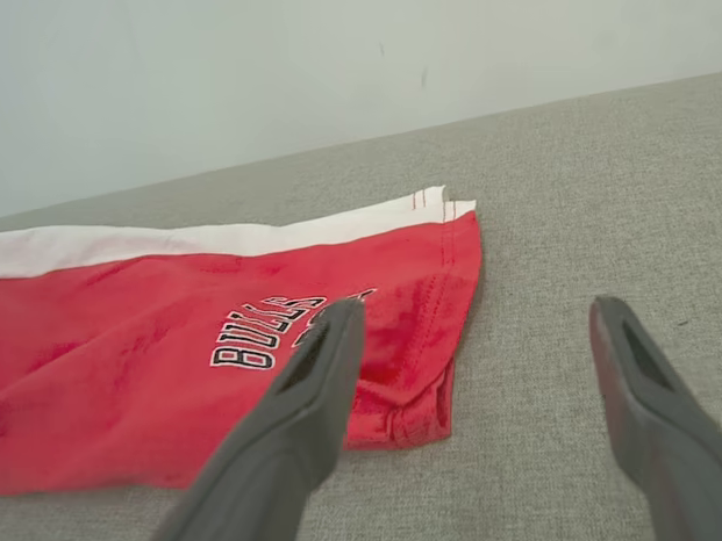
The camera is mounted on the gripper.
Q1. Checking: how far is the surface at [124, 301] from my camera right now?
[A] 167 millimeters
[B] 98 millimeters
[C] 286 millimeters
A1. C

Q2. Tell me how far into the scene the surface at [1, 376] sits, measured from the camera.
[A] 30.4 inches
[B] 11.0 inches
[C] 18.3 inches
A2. B

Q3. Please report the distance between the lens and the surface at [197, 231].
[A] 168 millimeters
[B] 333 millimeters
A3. B

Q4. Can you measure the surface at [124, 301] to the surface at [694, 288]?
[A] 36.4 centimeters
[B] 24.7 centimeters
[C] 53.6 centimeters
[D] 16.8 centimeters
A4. B

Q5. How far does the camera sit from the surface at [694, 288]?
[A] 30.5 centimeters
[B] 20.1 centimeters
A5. B

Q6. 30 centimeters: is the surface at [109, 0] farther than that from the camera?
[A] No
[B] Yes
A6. B

